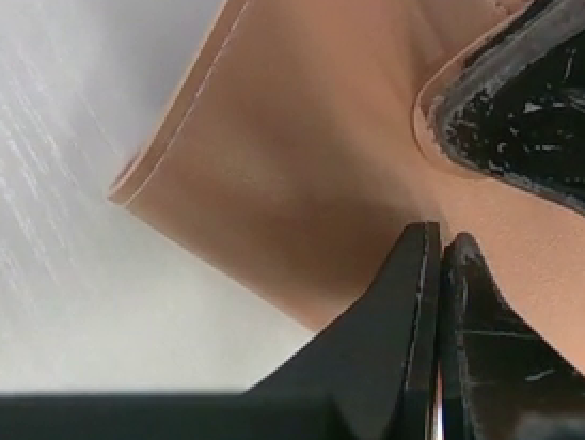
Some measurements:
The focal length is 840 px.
Work out which of the surface at (364,344) and the surface at (253,30) is closer to the camera. -> The nearer one is the surface at (364,344).
What's the distance to the surface at (302,118) from the camera position? Answer in cm. -> Looks like 15.1 cm.
Can you see whether the surface at (20,101) or the surface at (581,227) is farther from the camera? -> The more distant is the surface at (581,227).
distance from camera to the surface at (225,26)? Answer in cm. -> Maybe 14.5 cm.
How far is the surface at (9,347) from where the picture was taken? Answer in cm. -> The camera is 14.7 cm from the surface at (9,347).
